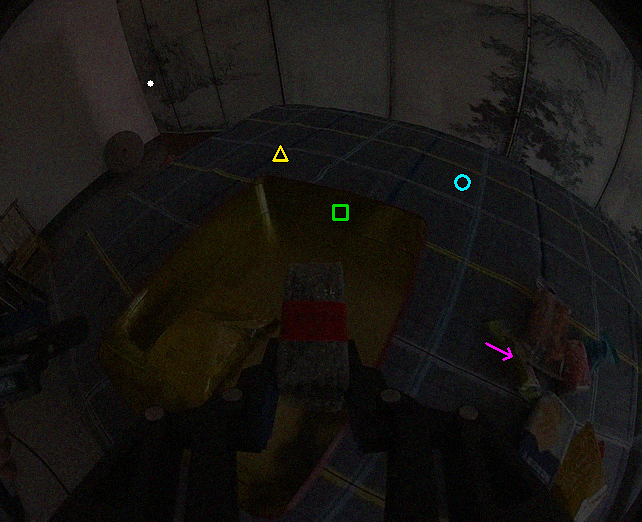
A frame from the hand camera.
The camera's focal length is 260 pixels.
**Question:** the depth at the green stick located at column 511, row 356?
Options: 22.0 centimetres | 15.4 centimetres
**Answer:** 15.4 centimetres

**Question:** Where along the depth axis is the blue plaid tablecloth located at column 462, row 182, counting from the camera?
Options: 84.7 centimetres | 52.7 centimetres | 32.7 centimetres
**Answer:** 32.7 centimetres

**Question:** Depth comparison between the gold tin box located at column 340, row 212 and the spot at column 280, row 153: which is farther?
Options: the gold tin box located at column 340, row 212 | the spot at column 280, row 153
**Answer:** the spot at column 280, row 153

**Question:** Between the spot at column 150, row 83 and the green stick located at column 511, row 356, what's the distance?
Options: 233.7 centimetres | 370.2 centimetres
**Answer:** 233.7 centimetres

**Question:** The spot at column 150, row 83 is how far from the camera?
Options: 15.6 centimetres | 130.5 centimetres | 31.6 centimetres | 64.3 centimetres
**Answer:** 130.5 centimetres

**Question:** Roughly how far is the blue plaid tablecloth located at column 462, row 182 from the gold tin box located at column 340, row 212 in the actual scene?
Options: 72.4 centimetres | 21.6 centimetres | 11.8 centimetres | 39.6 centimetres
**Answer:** 21.6 centimetres

